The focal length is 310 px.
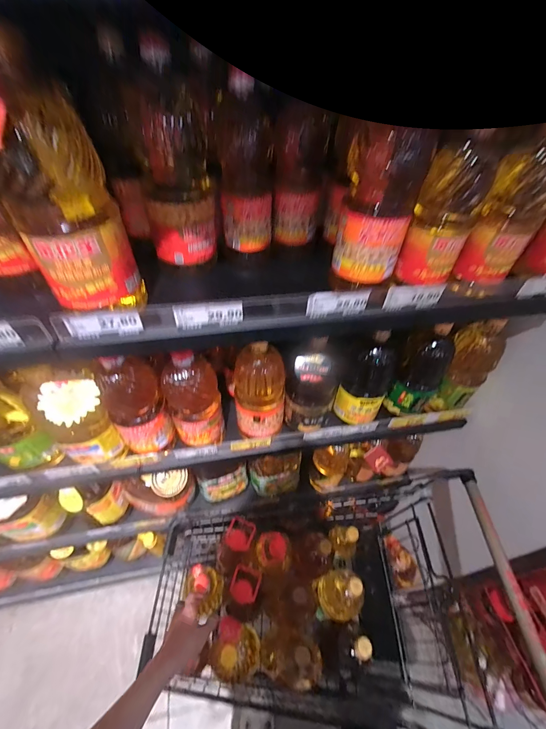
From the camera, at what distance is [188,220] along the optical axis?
44.3 centimetres

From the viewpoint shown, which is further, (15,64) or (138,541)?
(138,541)

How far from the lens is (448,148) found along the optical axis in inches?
14.60

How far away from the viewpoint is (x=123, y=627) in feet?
3.731

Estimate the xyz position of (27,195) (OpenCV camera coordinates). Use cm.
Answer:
(-24.2, -16.6, 30.3)

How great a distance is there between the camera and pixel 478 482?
2.491 feet

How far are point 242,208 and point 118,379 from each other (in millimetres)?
353

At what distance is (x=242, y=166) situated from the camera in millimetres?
454

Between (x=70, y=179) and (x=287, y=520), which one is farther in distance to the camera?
(x=287, y=520)

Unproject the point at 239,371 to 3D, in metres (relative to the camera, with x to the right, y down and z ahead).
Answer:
(-0.064, 0.014, 0.586)

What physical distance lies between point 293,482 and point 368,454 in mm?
251

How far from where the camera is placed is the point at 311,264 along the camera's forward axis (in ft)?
1.963

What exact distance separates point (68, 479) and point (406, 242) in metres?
0.778

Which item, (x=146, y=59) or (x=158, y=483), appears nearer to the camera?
(x=146, y=59)

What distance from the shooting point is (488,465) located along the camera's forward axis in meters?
0.742

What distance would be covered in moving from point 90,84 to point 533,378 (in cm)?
92.1

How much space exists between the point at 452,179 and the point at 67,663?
5.609ft

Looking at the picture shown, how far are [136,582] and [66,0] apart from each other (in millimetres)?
1529

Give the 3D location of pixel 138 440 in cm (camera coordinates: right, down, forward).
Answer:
(-26.7, 15.1, 61.4)

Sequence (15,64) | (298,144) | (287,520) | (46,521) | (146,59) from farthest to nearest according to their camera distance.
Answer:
(287,520) > (46,521) > (298,144) > (146,59) > (15,64)

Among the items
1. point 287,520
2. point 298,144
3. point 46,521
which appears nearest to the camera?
point 298,144

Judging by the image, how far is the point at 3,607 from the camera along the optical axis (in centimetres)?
110.9

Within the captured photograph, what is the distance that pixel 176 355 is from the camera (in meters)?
0.522
